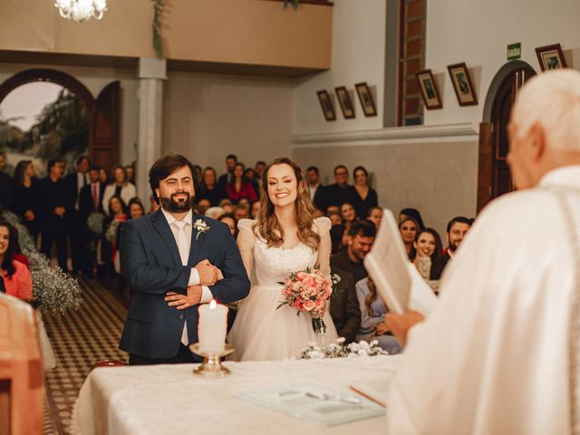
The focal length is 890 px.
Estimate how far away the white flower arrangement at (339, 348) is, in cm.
337.7
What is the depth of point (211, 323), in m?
2.75
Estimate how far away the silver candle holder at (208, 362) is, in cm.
281.2
